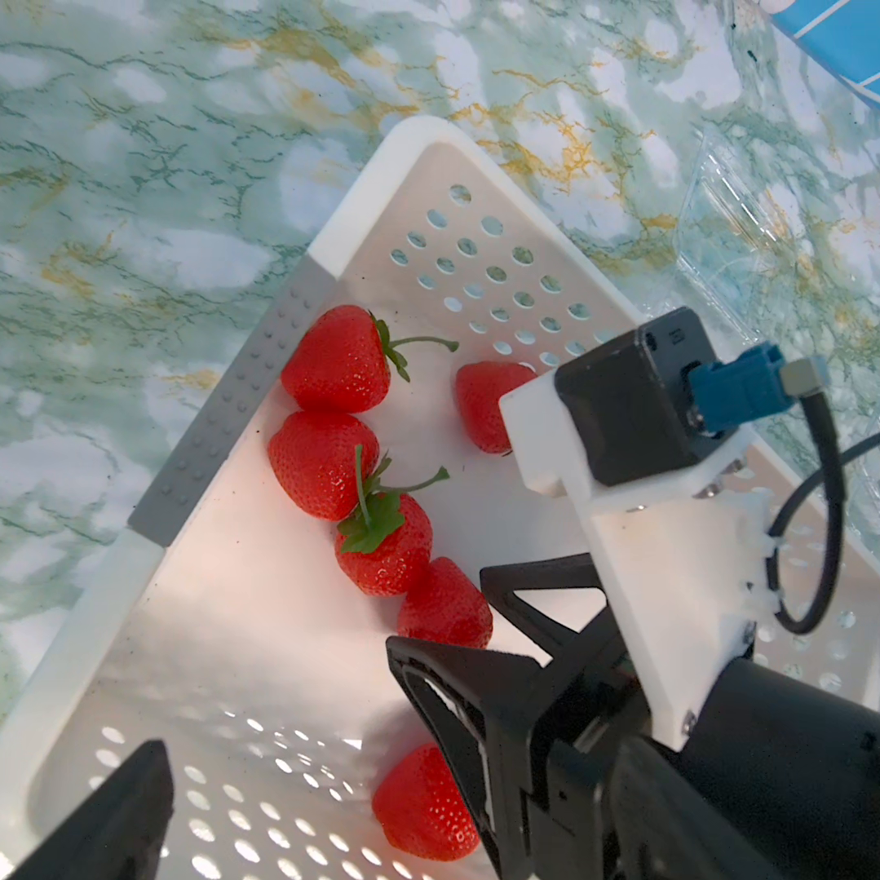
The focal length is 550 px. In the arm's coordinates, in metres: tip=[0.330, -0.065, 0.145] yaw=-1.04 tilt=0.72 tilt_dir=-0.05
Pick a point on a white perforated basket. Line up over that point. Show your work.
White perforated basket: pixel (68, 669)
Where the gripper would land: (233, 635)
Error right in the image ≈ -0.050 m
Error up in the image ≈ 0.011 m, after correcting for the viewing angle (in raw pixels, the point is below the landing spot)
Image right, in the arm's axes = (cos(yaw), sin(yaw)) = (cos(-1.04), sin(-1.04)) = (0.506, -0.862)
Image up, in the arm's axes = (-sin(yaw), cos(yaw)) = (0.862, 0.506)
Move = error right × image right + error up × image up = -0.050 × (0.506, -0.862) + 0.011 × (0.862, 0.506) = (-0.016, 0.049) m
Goal = tip + move = (0.330, -0.065) + (-0.016, 0.049) = (0.314, -0.016) m
Length of the move = √((-0.016)² + 0.049²) = 0.052 m
Lined up before the move (within 0.02 m)? 0.052 ≥ 0.02, so no
